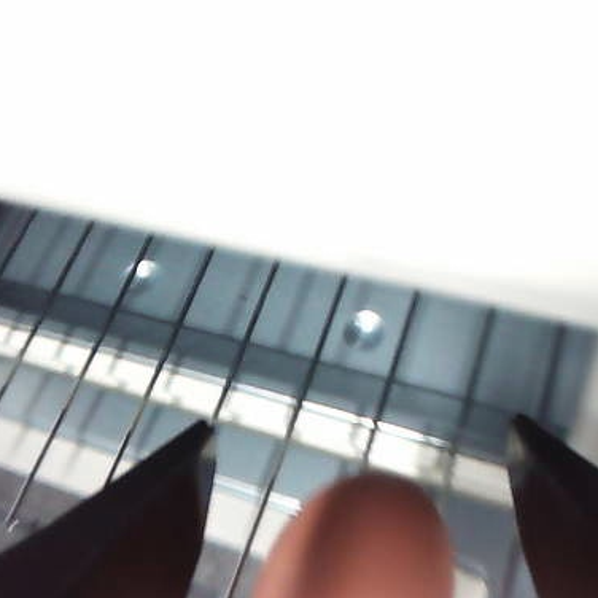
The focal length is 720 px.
Question: How far is it from the fingertips to the egg in metres?
Answer: Approx. 0.02 meters.

